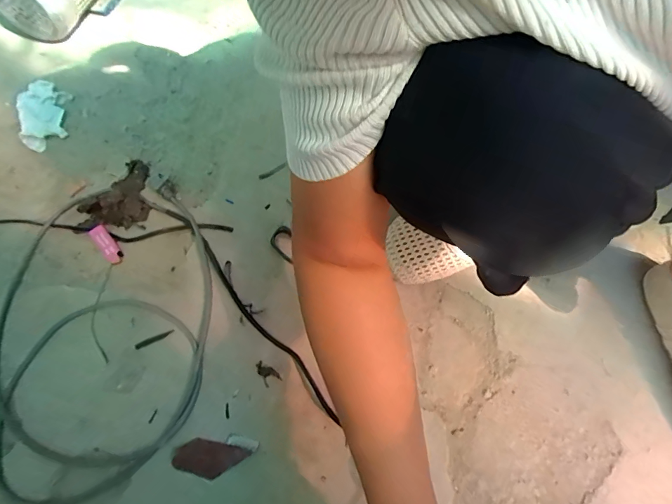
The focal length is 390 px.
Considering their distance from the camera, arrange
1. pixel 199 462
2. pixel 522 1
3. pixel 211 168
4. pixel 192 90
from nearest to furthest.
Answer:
pixel 522 1 → pixel 199 462 → pixel 211 168 → pixel 192 90

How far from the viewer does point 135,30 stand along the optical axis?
0.726m

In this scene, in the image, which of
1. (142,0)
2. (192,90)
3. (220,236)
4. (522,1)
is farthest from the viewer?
(142,0)

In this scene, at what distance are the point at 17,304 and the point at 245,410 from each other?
331 mm

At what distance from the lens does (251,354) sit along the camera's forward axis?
49.0cm

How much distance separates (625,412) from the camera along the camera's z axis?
47.0cm

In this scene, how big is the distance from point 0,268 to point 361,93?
604mm

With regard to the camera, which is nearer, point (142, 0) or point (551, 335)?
point (551, 335)

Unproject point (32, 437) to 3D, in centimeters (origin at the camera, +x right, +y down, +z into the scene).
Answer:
(-34.6, 21.2, 44.6)

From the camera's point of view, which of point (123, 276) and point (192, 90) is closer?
point (123, 276)

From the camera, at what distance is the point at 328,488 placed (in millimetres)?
433

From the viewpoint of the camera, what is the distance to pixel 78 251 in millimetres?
549

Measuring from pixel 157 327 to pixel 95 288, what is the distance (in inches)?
4.33

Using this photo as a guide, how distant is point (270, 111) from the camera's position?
656 mm

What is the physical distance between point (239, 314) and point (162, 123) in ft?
1.264

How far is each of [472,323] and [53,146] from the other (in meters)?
0.704

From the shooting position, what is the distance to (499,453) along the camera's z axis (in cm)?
45.3

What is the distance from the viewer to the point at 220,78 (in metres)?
0.706

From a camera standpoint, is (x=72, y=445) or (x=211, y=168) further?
(x=211, y=168)

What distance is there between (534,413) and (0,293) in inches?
27.74

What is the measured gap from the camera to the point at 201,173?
2.011 feet

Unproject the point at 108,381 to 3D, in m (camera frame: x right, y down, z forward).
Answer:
(-0.277, 0.158, 0.478)

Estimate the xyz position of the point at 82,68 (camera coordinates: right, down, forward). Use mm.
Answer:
(-471, -341, 727)
